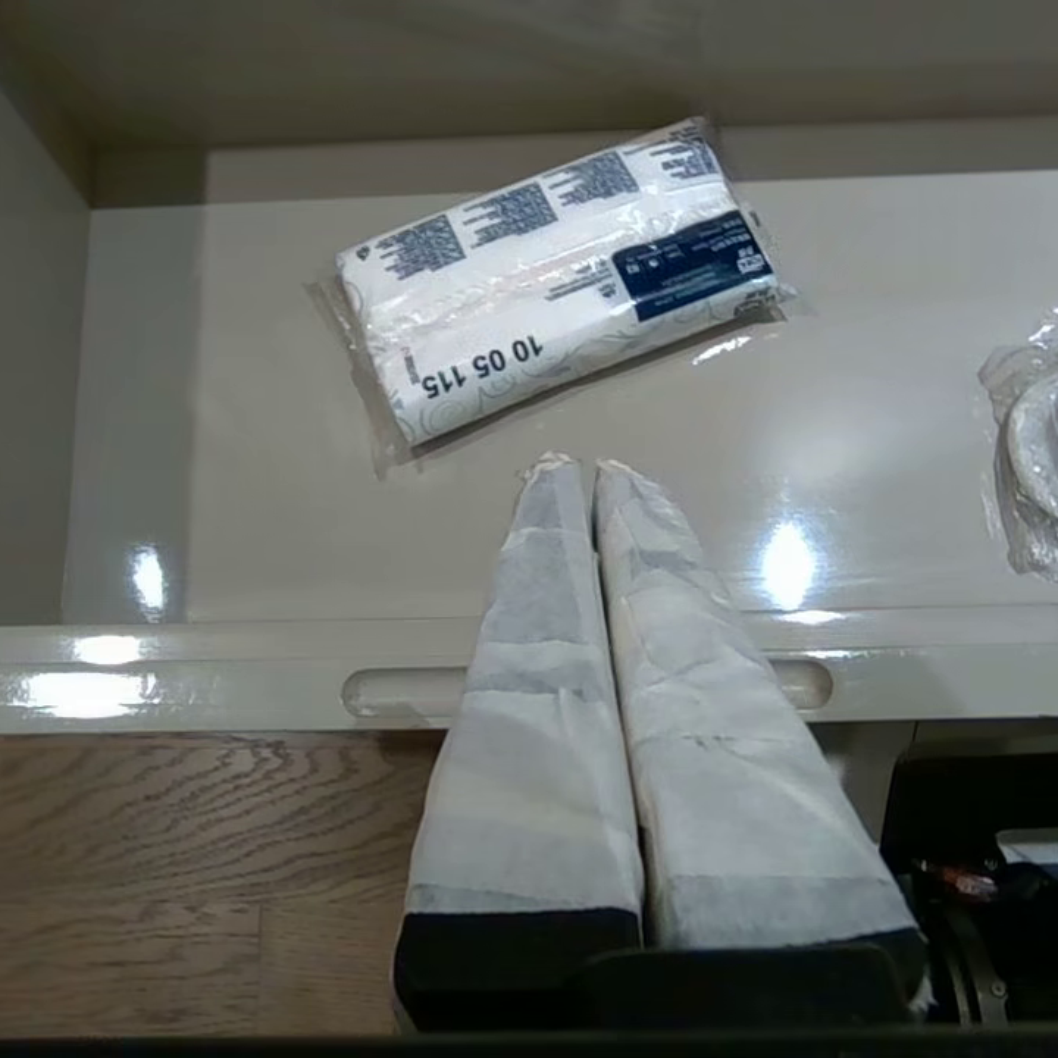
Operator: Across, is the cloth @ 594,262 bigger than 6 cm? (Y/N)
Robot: Y.
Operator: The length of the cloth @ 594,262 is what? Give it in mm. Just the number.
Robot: 187
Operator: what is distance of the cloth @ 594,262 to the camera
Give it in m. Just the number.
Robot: 0.439
